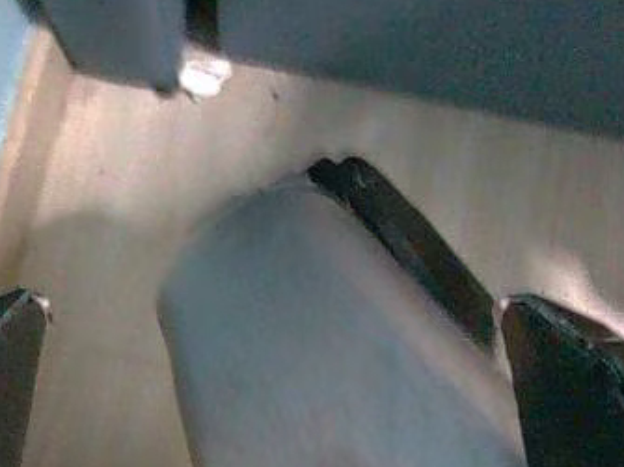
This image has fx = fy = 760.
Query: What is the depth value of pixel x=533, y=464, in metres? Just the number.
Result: 0.107
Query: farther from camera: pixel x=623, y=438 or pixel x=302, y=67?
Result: pixel x=302, y=67
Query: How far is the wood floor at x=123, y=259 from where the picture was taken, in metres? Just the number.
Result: 0.571
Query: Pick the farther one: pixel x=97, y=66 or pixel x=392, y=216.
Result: pixel x=97, y=66
